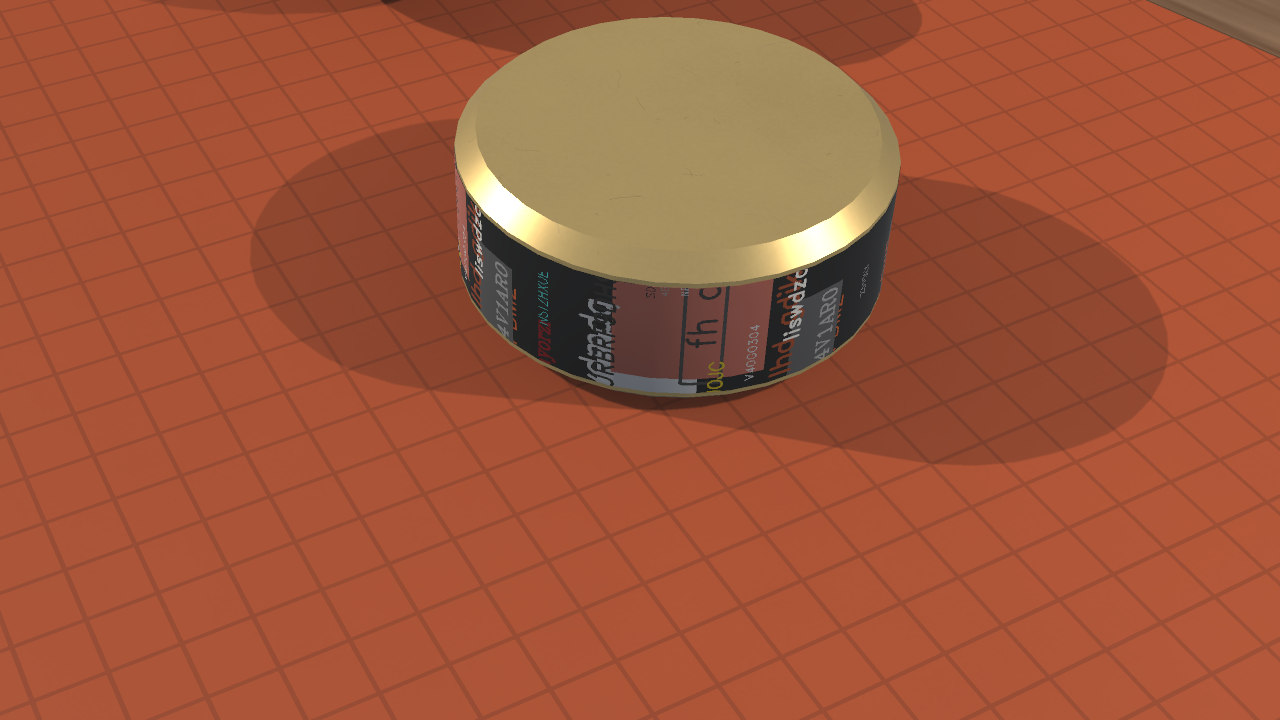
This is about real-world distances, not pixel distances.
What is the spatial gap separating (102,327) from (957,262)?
17.1 centimetres

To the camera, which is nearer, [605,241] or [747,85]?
[605,241]

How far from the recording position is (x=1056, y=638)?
0.29 metres

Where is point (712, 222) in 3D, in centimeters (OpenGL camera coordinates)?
(1.3, 2.4, -30.8)

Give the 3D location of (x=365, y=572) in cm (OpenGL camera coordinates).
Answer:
(-4.6, -3.6, -29.1)

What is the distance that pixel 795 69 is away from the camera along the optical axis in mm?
345

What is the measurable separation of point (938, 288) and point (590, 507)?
0.09 m

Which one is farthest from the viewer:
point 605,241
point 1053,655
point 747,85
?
point 747,85

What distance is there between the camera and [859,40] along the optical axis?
0.42 metres

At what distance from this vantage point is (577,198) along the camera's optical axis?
0.31m

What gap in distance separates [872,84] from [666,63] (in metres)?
0.08

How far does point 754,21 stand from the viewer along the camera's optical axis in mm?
425

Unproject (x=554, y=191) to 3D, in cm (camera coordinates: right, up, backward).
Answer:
(-1.5, 3.0, -31.3)

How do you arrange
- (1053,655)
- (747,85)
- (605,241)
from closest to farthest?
(1053,655)
(605,241)
(747,85)

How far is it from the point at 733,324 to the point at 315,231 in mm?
99

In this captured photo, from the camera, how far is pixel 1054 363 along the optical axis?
1.102 ft

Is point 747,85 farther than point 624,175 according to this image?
Yes

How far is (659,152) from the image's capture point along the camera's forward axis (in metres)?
0.32

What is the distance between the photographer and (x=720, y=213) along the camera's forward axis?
31.0 centimetres

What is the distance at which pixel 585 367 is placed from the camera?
1.047 feet

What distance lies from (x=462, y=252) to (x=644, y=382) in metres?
0.05

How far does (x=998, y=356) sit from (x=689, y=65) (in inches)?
3.28
